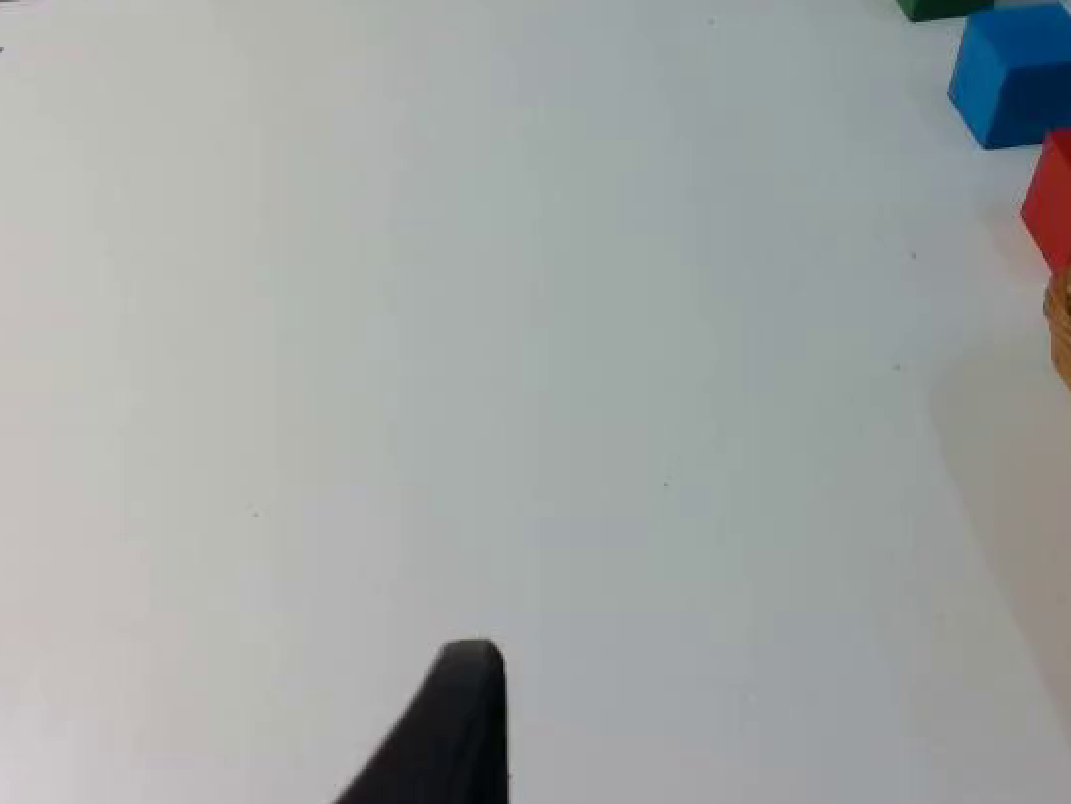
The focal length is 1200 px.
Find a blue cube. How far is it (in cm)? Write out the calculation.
Location: (1028, 63)
Opposite edges: (1017, 9), (1032, 142)
Span in pixels = sqrt((1032 - 1017)^2 + (142 - 9)^2) = 134 px
Real span: about 6.6 cm
Depth = focal length * real span / span in pixels = 1200 * 6.6 / 134 = 59.1 cm
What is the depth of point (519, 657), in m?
0.43
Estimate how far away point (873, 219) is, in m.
0.59
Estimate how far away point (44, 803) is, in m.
0.41
